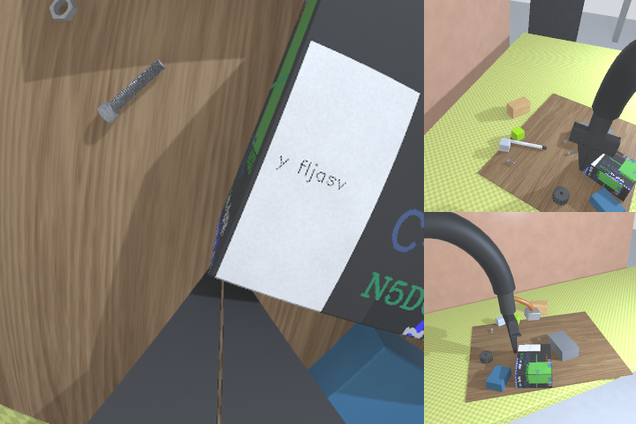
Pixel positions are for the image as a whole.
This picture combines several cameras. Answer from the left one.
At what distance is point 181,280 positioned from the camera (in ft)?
0.497

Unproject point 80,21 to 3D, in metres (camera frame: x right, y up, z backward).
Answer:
(-0.054, 0.075, -0.124)

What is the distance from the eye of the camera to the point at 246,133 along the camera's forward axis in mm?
132

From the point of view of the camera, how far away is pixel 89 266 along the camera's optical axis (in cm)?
15.3

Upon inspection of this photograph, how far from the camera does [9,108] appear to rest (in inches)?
5.35

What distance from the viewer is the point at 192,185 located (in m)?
0.140

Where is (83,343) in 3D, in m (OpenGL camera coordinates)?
(-0.065, -0.067, -0.167)

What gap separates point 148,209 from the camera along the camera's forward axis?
144mm

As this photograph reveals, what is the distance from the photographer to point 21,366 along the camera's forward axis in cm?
17.7

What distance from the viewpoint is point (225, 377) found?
0.070 meters
